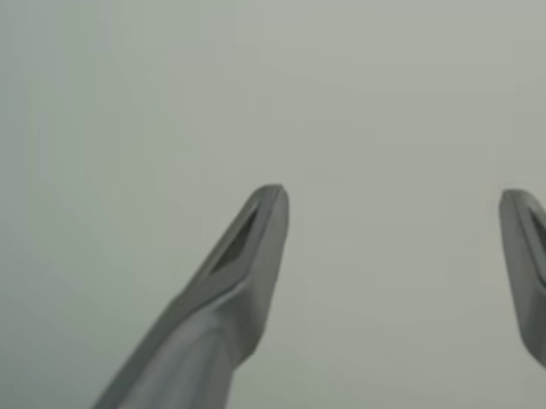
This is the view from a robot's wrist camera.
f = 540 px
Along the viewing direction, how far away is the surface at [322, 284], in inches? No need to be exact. About 18 inches
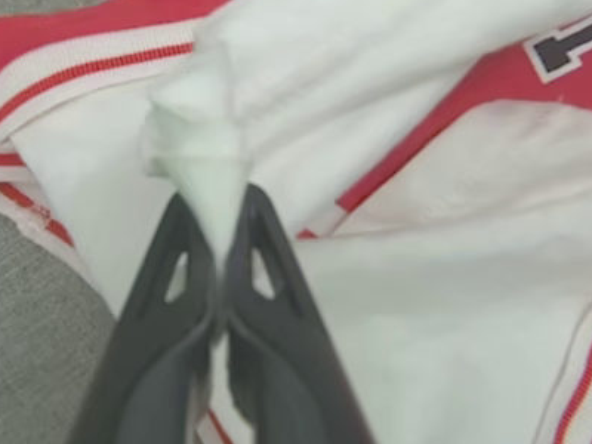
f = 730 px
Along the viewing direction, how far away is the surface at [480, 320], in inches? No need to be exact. About 8 inches
